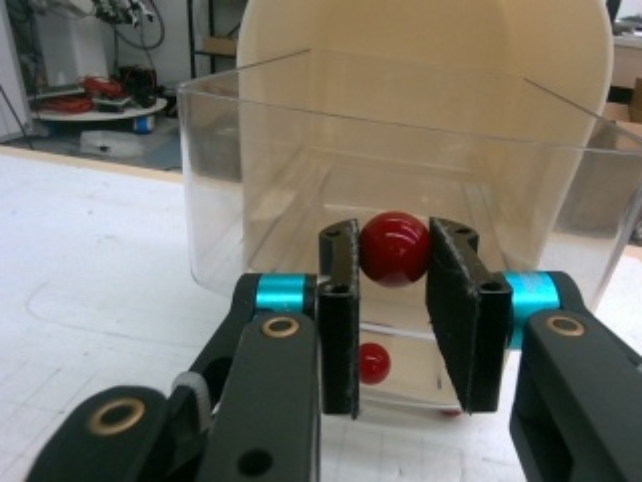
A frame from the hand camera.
Checking point (277, 29) against point (223, 23), the farther from the camera turns out to be point (223, 23).
Looking at the small red ball-shaped knob at pixel (396, 246) and point (13, 304), what sits nearer the lens is the small red ball-shaped knob at pixel (396, 246).
Of point (227, 27) and point (484, 51), the one nearer the lens is point (484, 51).
Between point (462, 422) and point (11, 330), the nearer to the camera turns out to be point (462, 422).
The actual distance between the small red ball-shaped knob at pixel (396, 246) and point (277, 29) is close to 5.2 inches.
A straight line from point (484, 51) to point (223, 23) would be 128.0 inches long.
